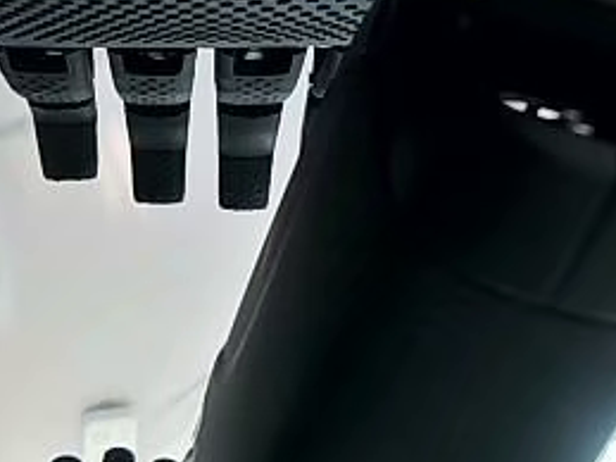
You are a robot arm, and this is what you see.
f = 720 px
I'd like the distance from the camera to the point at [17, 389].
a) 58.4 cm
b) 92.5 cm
b
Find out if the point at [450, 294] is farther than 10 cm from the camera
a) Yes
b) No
b
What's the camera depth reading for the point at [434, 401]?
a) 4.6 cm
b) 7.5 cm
b
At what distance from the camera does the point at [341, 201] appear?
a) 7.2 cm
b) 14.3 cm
a
